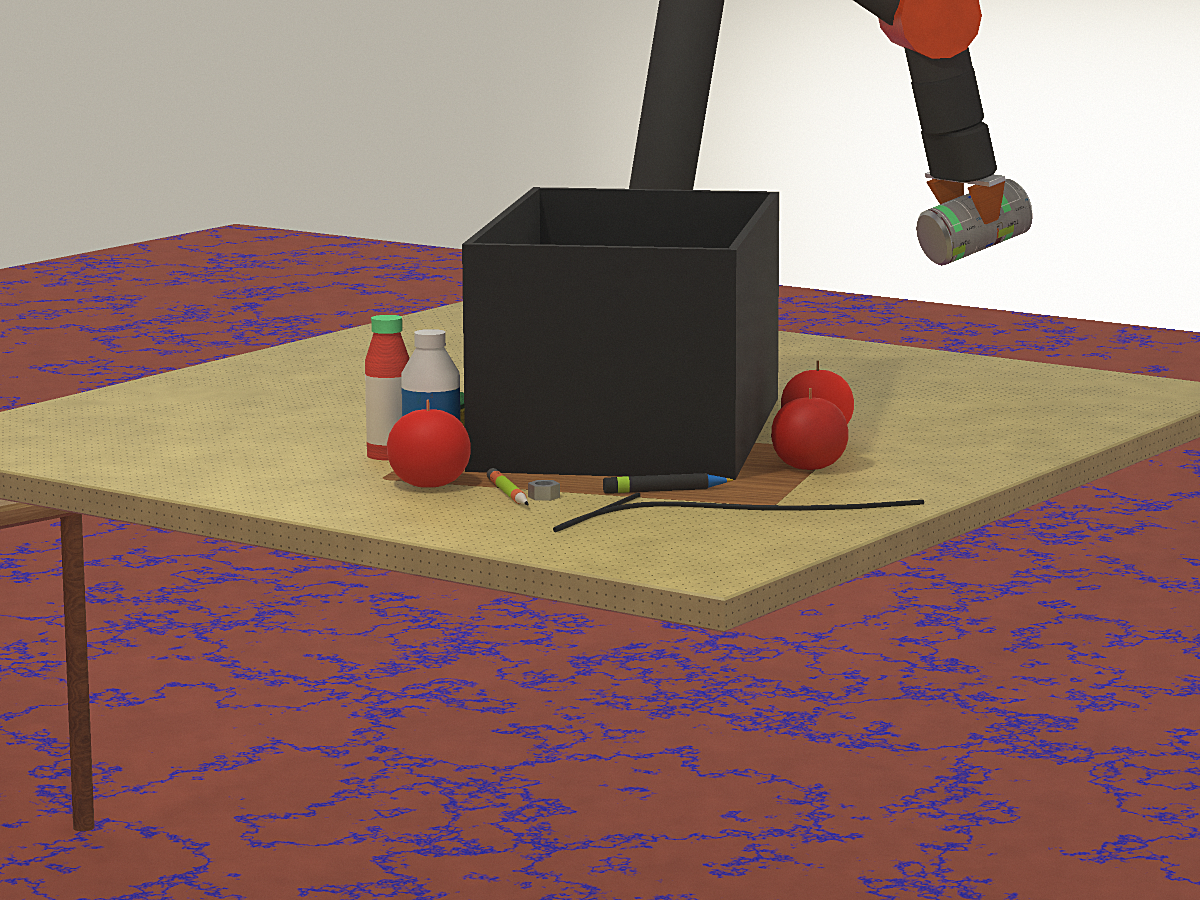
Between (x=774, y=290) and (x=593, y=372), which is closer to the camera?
(x=593, y=372)

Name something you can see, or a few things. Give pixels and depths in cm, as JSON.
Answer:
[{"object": "marker", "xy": [661, 483], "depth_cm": 310.7}, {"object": "bottle", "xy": [383, 382], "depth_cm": 323.2}]

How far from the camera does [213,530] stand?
3067mm

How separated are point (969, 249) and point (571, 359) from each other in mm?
770

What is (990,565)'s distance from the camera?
5.741 m

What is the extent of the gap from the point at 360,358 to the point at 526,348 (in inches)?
24.54

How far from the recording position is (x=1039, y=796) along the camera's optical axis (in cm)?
453.5

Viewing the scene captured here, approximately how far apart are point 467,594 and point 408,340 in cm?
175.6

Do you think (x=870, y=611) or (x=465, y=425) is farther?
(x=870, y=611)

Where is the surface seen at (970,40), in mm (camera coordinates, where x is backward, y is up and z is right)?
(-3693, 452, 409)

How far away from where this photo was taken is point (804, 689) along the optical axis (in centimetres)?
502.9

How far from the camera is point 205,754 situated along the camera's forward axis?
4734 millimetres

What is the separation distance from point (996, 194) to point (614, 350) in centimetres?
76.9

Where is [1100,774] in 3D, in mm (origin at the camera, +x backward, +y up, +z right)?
(-4626, -449, 692)

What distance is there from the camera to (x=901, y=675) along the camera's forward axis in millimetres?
5099

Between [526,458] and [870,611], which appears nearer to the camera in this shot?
[526,458]

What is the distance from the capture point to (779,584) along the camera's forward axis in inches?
110.75

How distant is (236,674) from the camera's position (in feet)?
16.806
